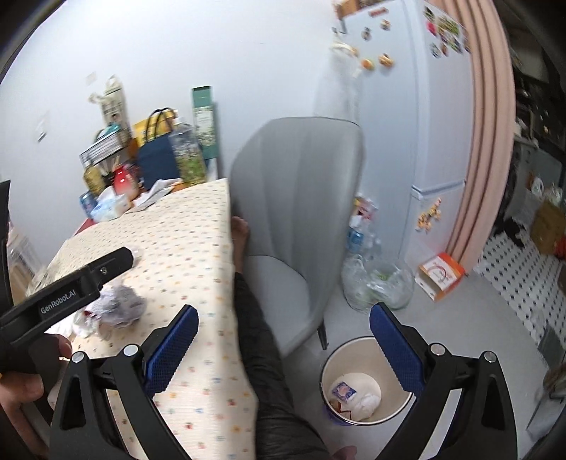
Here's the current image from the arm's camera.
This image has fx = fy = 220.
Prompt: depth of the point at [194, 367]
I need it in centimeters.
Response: 19.4 centimetres.

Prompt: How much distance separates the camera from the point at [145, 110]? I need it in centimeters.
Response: 75.2 centimetres.

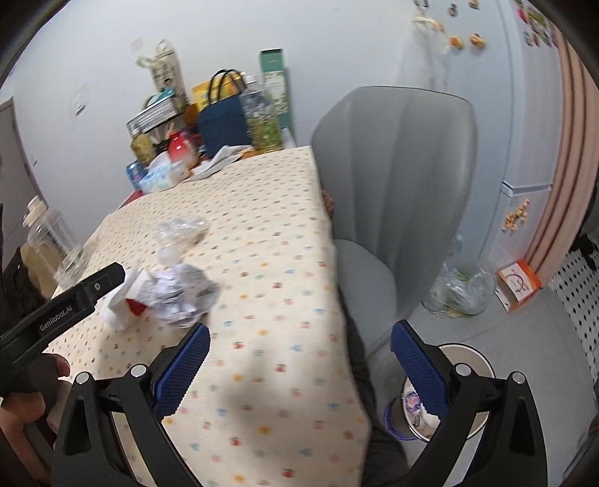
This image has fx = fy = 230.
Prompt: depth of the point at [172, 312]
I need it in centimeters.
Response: 18.8 centimetres.

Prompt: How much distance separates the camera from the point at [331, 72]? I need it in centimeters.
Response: 73.9 centimetres.

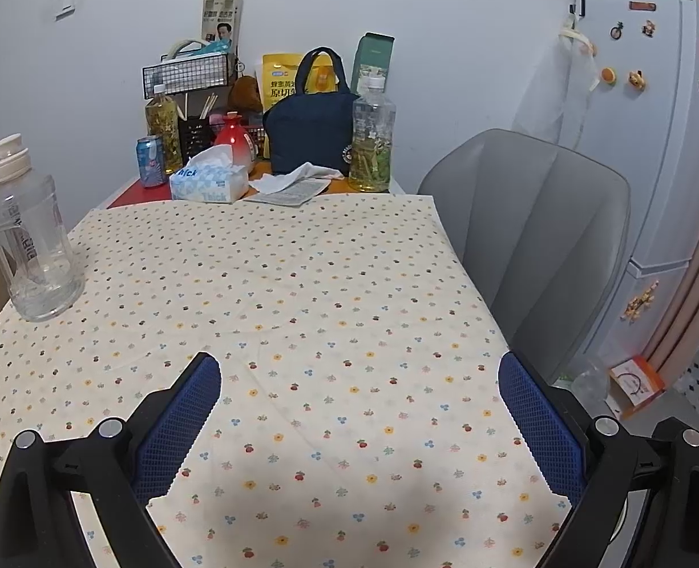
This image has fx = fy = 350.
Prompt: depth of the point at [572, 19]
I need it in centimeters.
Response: 77.4 centimetres.

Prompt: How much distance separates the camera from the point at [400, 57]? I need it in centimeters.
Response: 89.8 centimetres.

